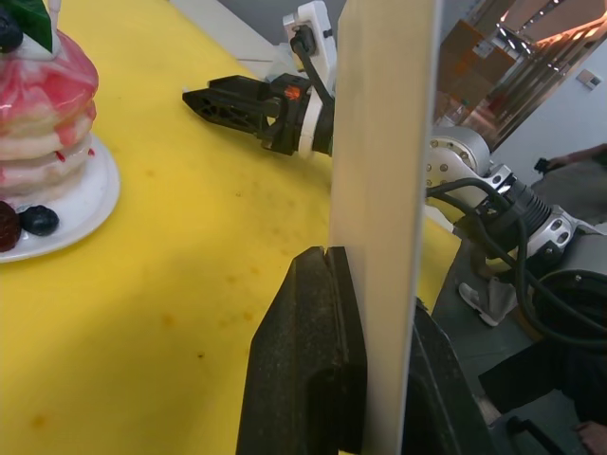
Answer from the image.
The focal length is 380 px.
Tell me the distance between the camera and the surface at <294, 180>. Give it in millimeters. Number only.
326
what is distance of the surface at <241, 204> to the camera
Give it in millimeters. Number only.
264
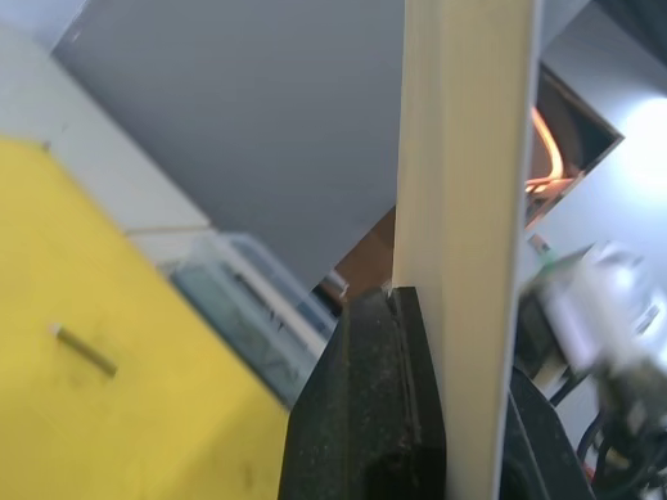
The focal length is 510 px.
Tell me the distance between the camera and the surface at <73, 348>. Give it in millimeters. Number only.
326
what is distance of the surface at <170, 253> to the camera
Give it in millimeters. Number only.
556
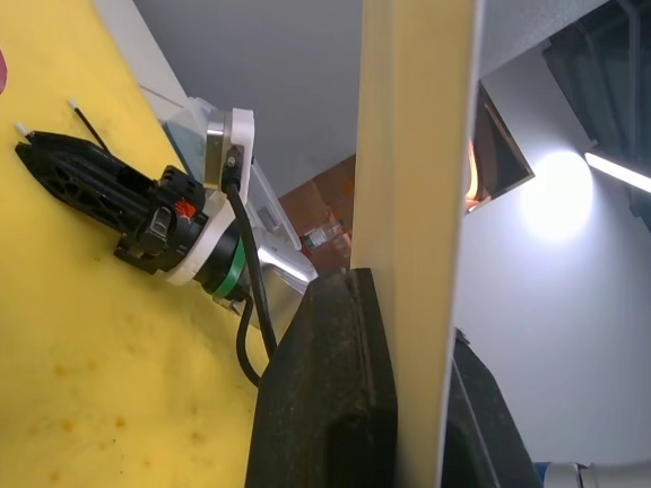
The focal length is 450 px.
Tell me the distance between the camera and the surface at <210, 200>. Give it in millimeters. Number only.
279
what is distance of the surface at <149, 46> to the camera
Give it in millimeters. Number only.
647
